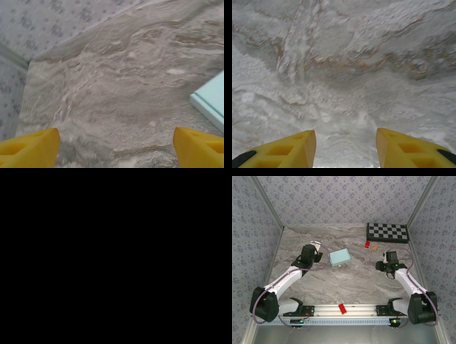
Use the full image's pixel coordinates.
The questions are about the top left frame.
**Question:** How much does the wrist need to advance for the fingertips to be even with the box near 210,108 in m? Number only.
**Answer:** 0.088

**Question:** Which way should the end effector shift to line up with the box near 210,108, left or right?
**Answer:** right

